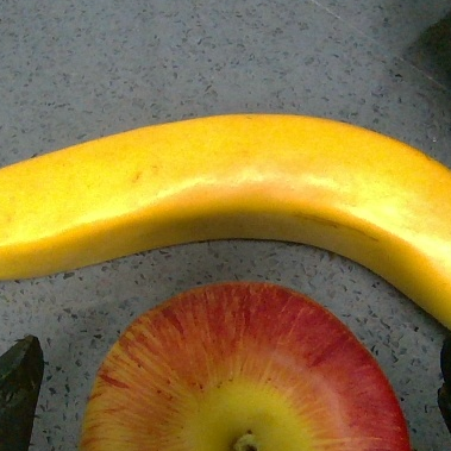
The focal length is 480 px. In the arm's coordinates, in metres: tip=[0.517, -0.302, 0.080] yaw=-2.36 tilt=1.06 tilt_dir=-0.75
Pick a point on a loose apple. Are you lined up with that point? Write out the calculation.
Loose apple: at (286, 357)
Going straight down, the gripper lands at: (231, 343)
Error right in the image ≈ 0.009 m
Error up in the image ≈ -0.008 m
Image right, in the arm's axes = (cos(yaw), sin(yaw)) = (cos(-2.36), sin(-2.36)) = (-0.710, -0.704)
Image up, in the arm's axes = (-sin(yaw), cos(yaw)) = (0.704, -0.710)
Move = error right * image right + error up * image up = 0.009 * (-0.710, -0.704) + (-0.008) * (0.704, -0.710) = (-0.012, -0.001) m
New position = tip + move = (0.517, -0.302) + (-0.012, -0.001) = (0.505, -0.303) m
Length of the move = sqrt((-0.012)^2 + (-0.001)^2) = 0.012 m
Lined up (within 0.02 m)? 0.012 < 0.02, so yes
